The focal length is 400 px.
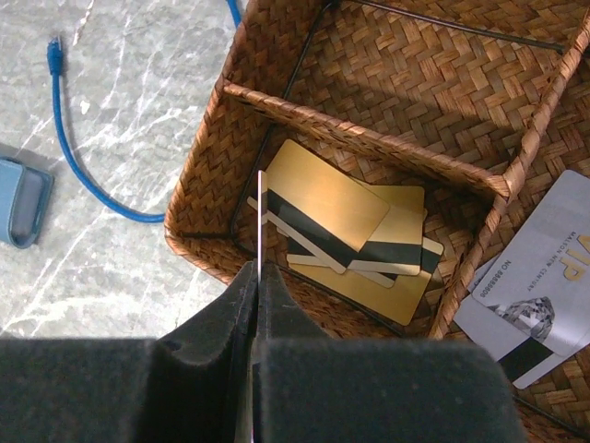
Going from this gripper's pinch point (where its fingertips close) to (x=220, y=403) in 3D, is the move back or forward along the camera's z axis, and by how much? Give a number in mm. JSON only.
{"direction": "back", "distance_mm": 96}

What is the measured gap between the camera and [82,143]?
352mm

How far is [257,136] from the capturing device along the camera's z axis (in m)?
0.28

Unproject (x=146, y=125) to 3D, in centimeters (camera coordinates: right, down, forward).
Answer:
(-12.5, -8.1, 32.8)

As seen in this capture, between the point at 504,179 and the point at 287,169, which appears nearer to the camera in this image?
the point at 504,179

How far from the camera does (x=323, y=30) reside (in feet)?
0.91

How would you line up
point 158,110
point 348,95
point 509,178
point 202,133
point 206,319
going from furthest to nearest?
point 158,110 > point 348,95 > point 202,133 > point 509,178 > point 206,319

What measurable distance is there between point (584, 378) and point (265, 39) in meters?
0.26

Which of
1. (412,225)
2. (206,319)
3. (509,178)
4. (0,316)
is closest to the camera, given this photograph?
(206,319)

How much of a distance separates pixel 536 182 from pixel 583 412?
123mm

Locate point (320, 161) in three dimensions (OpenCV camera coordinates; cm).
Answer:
(1.7, -4.0, 26.8)

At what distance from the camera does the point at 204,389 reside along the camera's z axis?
47 mm

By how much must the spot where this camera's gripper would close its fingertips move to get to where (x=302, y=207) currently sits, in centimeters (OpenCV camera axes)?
(1.8, -2.8, 12.1)

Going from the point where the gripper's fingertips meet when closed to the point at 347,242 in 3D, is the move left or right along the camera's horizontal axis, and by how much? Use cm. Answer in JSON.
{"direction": "right", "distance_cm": 4.6}

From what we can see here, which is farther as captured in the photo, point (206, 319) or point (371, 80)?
point (371, 80)

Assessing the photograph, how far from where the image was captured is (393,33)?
0.859ft

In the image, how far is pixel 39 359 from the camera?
0.102 feet

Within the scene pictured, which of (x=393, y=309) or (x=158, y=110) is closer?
(x=393, y=309)

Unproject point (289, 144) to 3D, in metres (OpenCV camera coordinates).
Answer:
(-0.004, -0.053, 0.276)

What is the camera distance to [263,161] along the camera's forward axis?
0.28m

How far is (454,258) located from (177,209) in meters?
0.16

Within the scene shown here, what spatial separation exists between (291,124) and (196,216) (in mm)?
82

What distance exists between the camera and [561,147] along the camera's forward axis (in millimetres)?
226

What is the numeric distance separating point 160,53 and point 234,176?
0.14 meters

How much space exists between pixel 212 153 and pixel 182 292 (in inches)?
4.84

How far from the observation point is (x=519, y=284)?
0.739 feet

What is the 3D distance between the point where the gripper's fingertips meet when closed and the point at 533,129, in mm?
122
